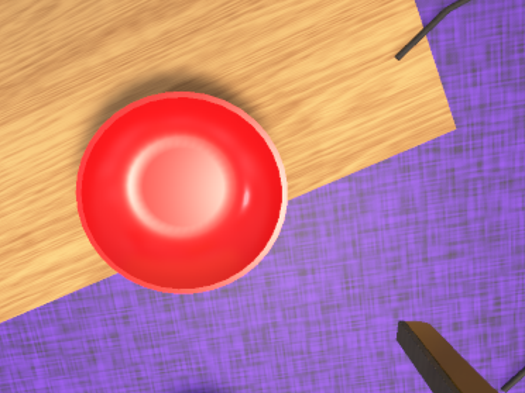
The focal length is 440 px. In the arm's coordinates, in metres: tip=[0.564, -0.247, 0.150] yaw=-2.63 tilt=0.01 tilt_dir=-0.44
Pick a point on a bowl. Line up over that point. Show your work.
Bowl: pixel (181, 192)
Where the gripper would land: (199, 174)
Error right in the picture ≈ -0.011 m
Error up in the picture ≈ -0.011 m
Picture right, in the arm's axes = (cos(yaw), sin(yaw)) = (cos(-2.63), sin(-2.63)) = (-0.872, -0.490)
Picture up, in the arm's axes = (-sin(yaw), cos(yaw)) = (0.490, -0.872)
Move = error right × picture right + error up × picture up = -0.011 × (-0.872, -0.490) + (-0.011) × (0.490, -0.872) = (0.004, 0.015) m
Target = tip + move = (0.564, -0.247) + (0.004, 0.015) = (0.568, -0.232) m
Distance to move = √(0.004² + 0.015²) = 0.016 m
Lined up to begin with (within 0.02 m)? 0.016 < 0.02, so yes
